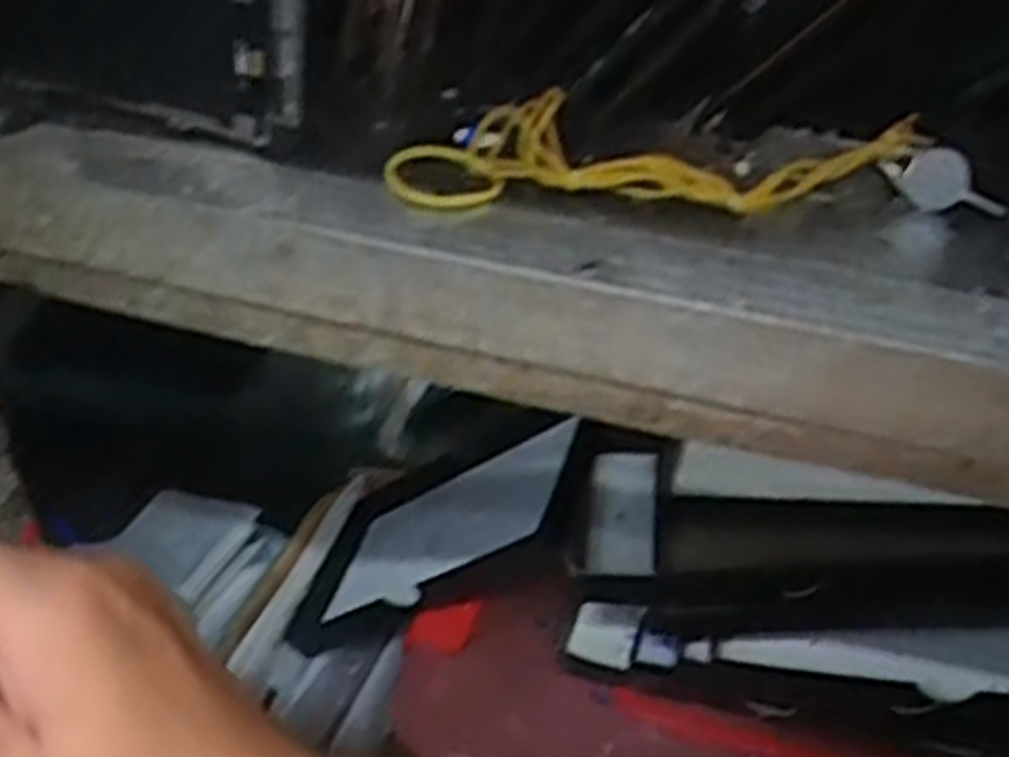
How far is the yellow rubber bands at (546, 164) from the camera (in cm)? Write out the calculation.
Edges: (397, 150), (908, 154)
Actual size: about 12.4 cm
Size in pixels = sqrt((908 - 397)^2 + (154 - 150)^2) = 511 px
Focal length: about 1160 px
Distance from the camera = focal length * actual size / size in pixels = 1160 * 12.4 / 511 = 28.1 cm
